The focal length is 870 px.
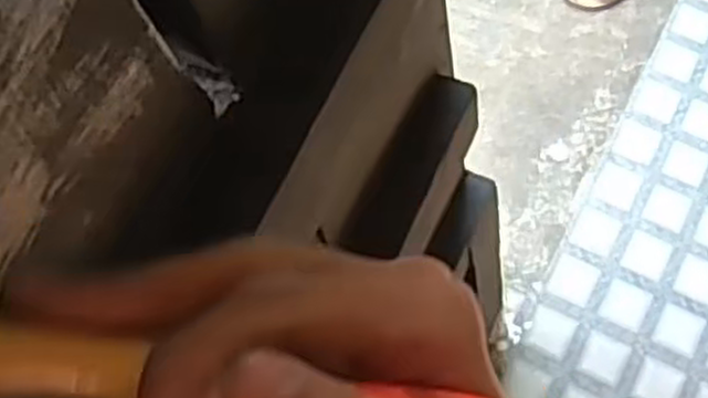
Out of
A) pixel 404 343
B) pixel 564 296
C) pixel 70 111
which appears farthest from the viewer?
pixel 564 296

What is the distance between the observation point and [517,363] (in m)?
1.473

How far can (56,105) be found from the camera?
1.030ft

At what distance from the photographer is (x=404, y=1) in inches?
18.73

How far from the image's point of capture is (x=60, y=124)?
1.047 ft

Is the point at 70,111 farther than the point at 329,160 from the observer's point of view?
No

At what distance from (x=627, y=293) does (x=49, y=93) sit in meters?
1.326

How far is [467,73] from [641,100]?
0.350m

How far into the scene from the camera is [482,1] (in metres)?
1.788

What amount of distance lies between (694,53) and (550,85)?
0.299 m

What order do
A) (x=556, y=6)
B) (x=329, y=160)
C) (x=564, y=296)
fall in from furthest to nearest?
(x=556, y=6) → (x=564, y=296) → (x=329, y=160)

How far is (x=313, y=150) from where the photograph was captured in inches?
17.14

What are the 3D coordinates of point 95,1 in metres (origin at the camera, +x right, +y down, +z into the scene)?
(-0.084, -0.066, 0.308)

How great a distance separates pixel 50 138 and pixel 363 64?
0.182 meters

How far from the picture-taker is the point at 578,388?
1442mm

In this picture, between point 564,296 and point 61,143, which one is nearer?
point 61,143

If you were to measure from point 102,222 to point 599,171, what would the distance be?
1.339m

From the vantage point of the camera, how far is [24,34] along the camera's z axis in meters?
0.287

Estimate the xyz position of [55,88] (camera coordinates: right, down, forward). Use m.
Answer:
(-0.096, -0.037, 0.310)

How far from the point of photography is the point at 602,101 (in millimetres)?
1642

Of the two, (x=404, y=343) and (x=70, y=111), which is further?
(x=70, y=111)

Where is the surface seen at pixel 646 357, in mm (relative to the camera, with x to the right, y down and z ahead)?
(499, 274, 1440)

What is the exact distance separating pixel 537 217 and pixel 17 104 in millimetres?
1346
